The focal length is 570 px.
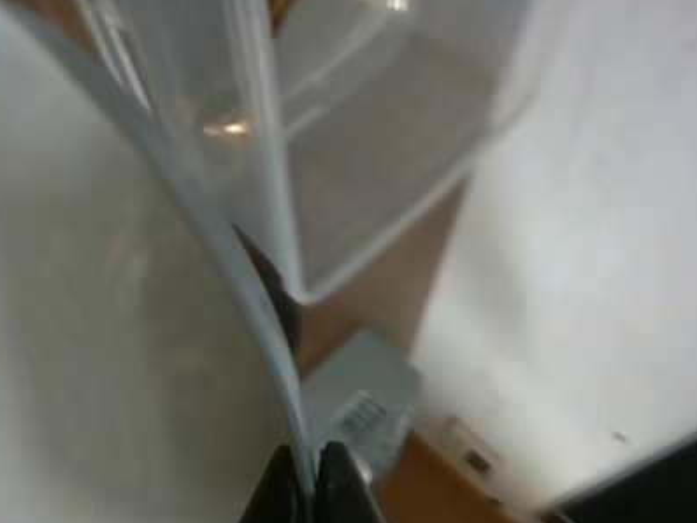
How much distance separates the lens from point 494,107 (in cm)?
30.9

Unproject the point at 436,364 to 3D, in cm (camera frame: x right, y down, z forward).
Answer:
(16.6, 19.6, 109.7)

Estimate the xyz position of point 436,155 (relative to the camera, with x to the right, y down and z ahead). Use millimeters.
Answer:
(45, -56, 303)

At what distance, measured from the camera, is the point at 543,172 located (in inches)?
24.51

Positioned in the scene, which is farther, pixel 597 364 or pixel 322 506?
pixel 597 364

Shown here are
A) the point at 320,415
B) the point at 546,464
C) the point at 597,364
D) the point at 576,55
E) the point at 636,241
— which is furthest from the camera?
the point at 546,464

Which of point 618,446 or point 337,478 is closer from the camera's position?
point 337,478

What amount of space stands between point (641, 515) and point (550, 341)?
391 mm

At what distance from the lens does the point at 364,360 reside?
0.71m

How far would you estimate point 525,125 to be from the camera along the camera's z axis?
1.965ft

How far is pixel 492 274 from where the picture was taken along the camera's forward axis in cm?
80.1

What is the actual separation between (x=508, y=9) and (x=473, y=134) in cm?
6.4

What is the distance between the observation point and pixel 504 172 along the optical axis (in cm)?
66.1

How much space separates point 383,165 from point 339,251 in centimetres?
6.1

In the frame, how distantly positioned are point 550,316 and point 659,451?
250mm

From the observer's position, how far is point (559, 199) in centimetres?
63.1

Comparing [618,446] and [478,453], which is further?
[478,453]

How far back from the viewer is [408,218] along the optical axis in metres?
0.28

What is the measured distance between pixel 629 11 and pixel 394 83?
0.809ft

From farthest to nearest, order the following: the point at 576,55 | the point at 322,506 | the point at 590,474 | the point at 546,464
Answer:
the point at 546,464, the point at 590,474, the point at 576,55, the point at 322,506

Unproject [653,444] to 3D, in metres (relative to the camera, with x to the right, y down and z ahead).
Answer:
(0.422, 0.255, 0.805)

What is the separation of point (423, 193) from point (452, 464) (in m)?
1.14

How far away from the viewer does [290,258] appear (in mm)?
213
